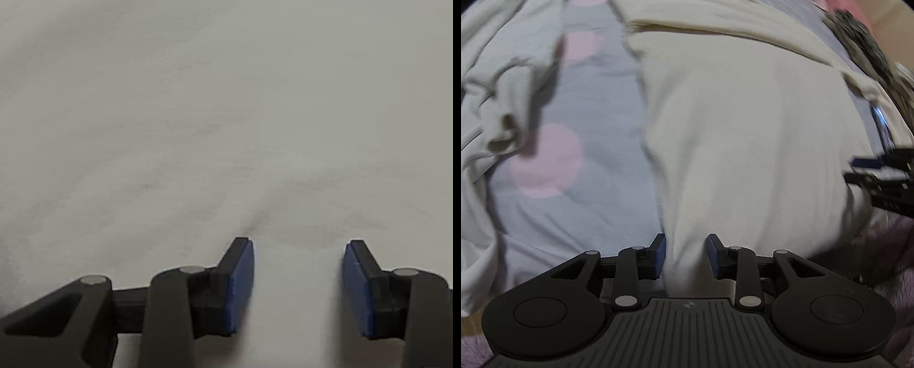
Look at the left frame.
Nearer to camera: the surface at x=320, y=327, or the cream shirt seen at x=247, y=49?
The surface at x=320, y=327
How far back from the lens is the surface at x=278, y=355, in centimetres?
Approximately 16.0 centimetres
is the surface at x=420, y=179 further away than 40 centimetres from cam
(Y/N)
N
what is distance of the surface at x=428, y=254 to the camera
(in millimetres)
Approximately 166 millimetres
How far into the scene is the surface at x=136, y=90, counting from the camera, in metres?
Approximately 0.194 metres
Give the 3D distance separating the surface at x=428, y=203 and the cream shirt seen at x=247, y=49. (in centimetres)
Approximately 10.3 centimetres
